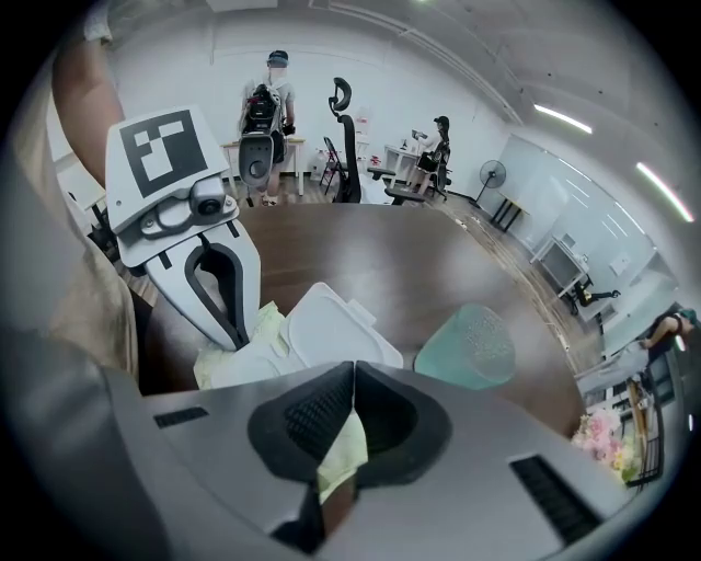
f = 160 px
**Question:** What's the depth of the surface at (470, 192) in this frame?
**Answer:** 384.8 centimetres.

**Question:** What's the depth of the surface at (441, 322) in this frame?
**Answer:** 24.6 centimetres.

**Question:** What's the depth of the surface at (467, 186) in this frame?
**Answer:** 371.8 centimetres.

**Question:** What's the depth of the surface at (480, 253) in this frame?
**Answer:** 42.4 centimetres.

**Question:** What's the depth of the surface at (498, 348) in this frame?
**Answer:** 12.2 centimetres.

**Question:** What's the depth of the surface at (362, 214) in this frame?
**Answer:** 43.3 centimetres.

